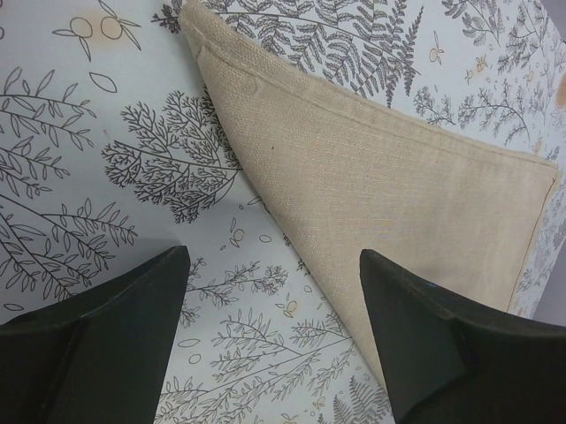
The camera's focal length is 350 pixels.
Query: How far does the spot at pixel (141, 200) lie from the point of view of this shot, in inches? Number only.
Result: 5.3
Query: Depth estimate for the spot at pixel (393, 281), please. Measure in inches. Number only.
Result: 4.2
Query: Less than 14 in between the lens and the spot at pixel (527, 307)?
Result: no
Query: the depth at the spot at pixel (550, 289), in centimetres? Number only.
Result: 58.1
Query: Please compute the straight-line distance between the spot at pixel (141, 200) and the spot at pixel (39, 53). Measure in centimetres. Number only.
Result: 5.7
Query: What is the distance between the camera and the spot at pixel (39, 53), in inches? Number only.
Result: 4.1
